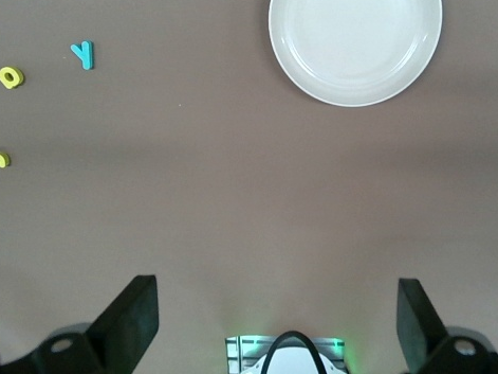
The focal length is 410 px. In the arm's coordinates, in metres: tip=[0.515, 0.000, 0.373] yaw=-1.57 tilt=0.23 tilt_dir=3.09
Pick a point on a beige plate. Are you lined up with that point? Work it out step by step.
Beige plate: pixel (354, 16)
Where the gripper would land: (299, 89)
Offset right in the picture ≈ 0.065 m
Offset up in the picture ≈ 0.083 m
Picture right, in the arm's axes = (cos(yaw), sin(yaw)) = (cos(-1.57), sin(-1.57)) = (0.001, -1.000)
Picture up, in the arm's axes = (-sin(yaw), cos(yaw)) = (1.000, 0.001)
Move = offset right * picture right + offset up * picture up = 0.065 * (0.001, -1.000) + 0.083 * (1.000, 0.001) = (0.083, -0.065) m
Goal = tip + move = (0.515, 0.000) + (0.083, -0.065) = (0.598, -0.065) m
Distance to move = sqrt(0.083^2 + (-0.065)^2) = 0.105 m
Lined up (within 0.02 m)? 0.105 >= 0.02, so no
